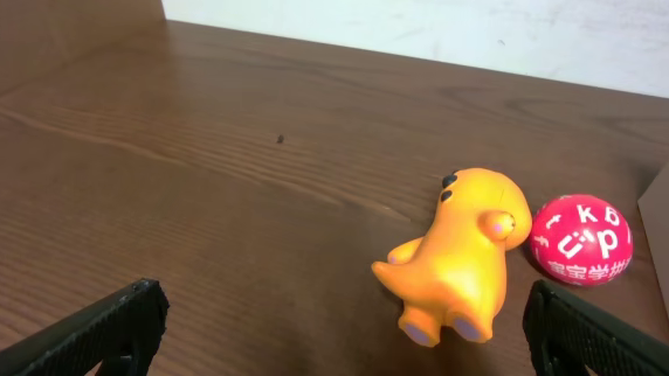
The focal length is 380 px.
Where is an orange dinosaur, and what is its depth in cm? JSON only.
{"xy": [459, 252], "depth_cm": 21.9}
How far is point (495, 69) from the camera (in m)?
0.57
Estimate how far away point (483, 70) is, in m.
0.57
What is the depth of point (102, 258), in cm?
28.1
